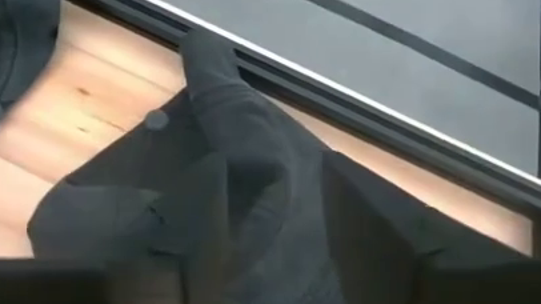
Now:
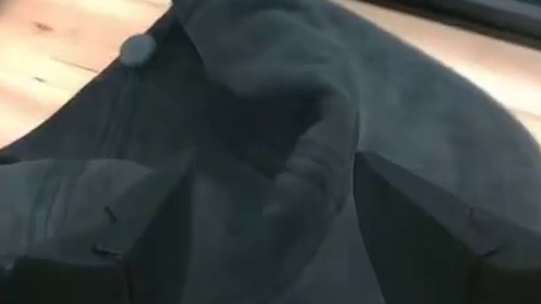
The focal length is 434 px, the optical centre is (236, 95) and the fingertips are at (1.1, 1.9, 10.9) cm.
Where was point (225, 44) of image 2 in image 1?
[225, 132]
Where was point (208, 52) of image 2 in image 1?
[213, 135]
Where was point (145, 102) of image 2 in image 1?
[162, 156]
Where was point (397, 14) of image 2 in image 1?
[310, 117]
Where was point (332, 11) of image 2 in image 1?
[279, 114]
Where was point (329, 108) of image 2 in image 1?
[281, 176]
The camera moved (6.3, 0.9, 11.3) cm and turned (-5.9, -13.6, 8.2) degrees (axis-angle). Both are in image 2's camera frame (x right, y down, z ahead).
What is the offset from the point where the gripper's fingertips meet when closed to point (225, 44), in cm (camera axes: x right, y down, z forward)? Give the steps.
Same point in image 1: (225, 132)
Lens distortion: small
With the camera's turn undone = (225, 132) rotated by (5.9, 13.6, -8.2) degrees = (331, 81)
Disparity in x = 331 - 225 = 106 px
Pixels from centre = 331 - 236 = 95 px
Depth = (focal length * move right - pixels from centre * move ahead) / disparity = (434 * 6.3 - 95 * 11.3) / 106 = (2734.2 - 1073.5) / 106 = 1660.7 / 106 = 15.7 cm
Right of the camera = (x - centre x) * depth / focal length = (225 - 236) * 15.7 / 434 = -0.4 cm
Down from the camera = (y - centre y) * depth / focal length = (44 - 95) * 15.7 / 434 = -1.8 cm
From the fingertips = (right, down, depth) - fingertips = (-0.4, -1.8, 15.7) - (1.1, 1.9, 10.9) = (-1.5, -3.7, 4.8) cm
Would the fingertips close on that exact spot? no
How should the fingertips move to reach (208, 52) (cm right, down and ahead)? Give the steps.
Same point in image 1: (213, 135)
Lens distortion: small
With the camera's turn undone = (213, 135) rotated by (5.9, 13.6, -8.2) degrees = (319, 86)
Disparity in x = 319 - 208 = 111 px
Pixels from centre = 319 - 236 = 83 px
Depth = (focal length * move right - pixels from centre * move ahead) / disparity = (434 * 6.3 - 83 * 11.3) / 111 = (2734.2 - 937.9) / 111 = 1796.3 / 111 = 16.2 cm
Right of the camera = (x - centre x) * depth / focal length = (208 - 236) * 16.2 / 434 = -1.0 cm
Down from the camera = (y - centre y) * depth / focal length = (52 - 95) * 16.2 / 434 = -1.6 cm
From the fingertips = (right, down, depth) - fingertips = (-1.0, -1.6, 16.2) - (1.1, 1.9, 10.9) = (-2.1, -3.5, 5.3) cm
Would the fingertips close on that exact spot? no
